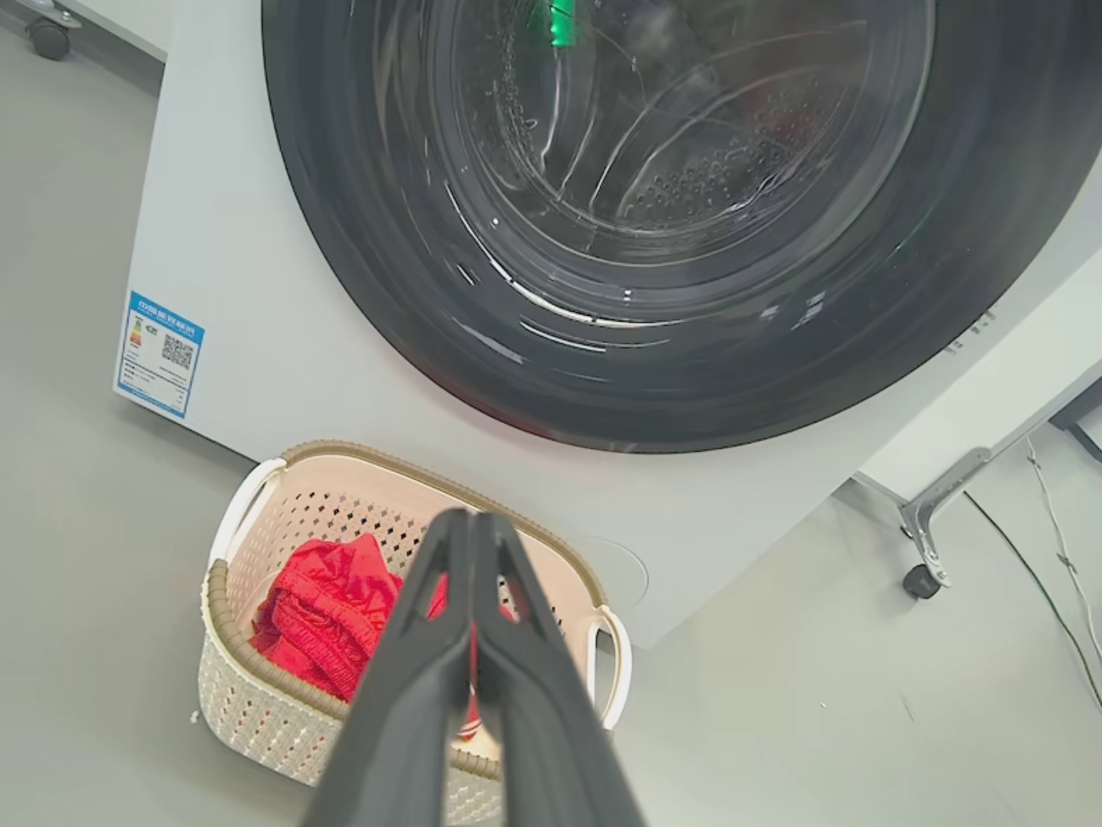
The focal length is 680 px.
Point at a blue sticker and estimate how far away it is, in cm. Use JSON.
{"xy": [162, 337], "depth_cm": 55.8}
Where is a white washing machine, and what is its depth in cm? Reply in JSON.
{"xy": [623, 195], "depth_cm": 48.0}
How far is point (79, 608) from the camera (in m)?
0.49
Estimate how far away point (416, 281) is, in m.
0.49
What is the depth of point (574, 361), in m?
0.50
